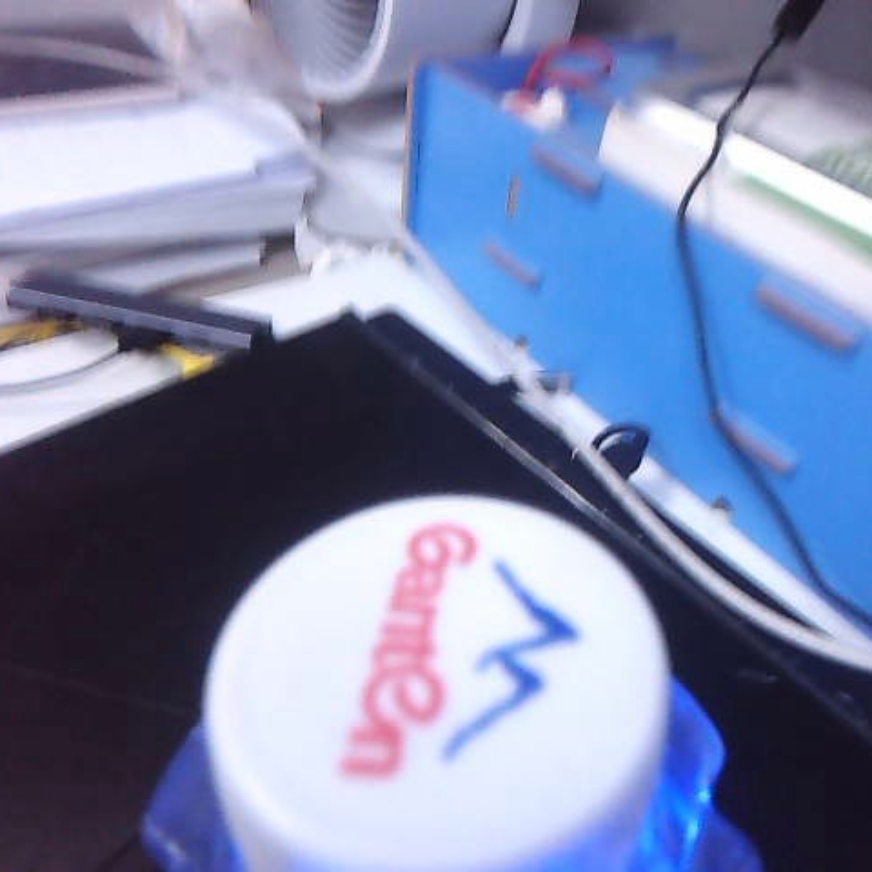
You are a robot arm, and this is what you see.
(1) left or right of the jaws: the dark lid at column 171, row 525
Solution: Left
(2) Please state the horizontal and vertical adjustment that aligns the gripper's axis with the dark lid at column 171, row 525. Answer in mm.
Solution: 122 millimetres to the left, 94 millimetres down
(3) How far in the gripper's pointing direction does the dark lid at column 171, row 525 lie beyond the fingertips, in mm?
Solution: About 161 millimetres
